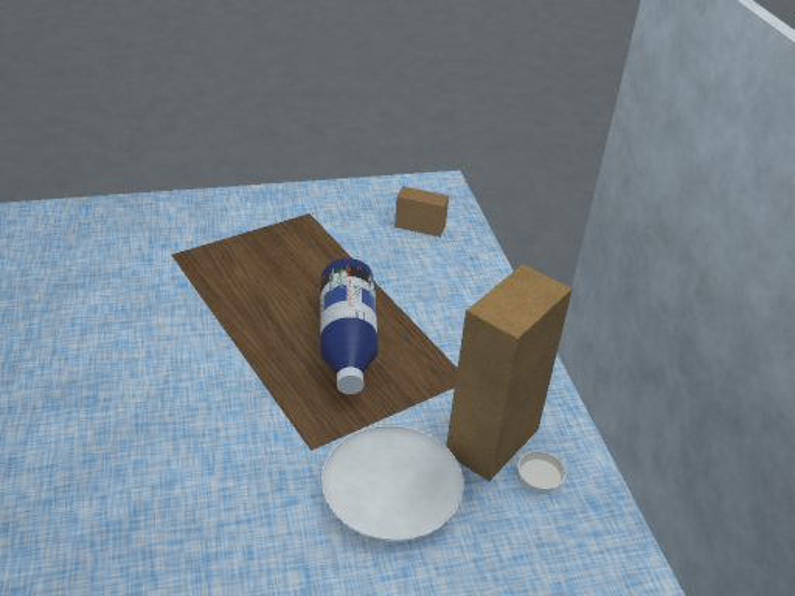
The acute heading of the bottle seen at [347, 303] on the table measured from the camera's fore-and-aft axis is 6 deg.
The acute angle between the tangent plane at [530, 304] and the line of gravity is 90 deg.
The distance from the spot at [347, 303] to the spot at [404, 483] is 0.231 m.
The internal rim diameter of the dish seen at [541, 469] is 0.048 m.
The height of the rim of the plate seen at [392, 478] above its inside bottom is 0.015 m.
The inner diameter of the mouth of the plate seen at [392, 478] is 0.144 m.
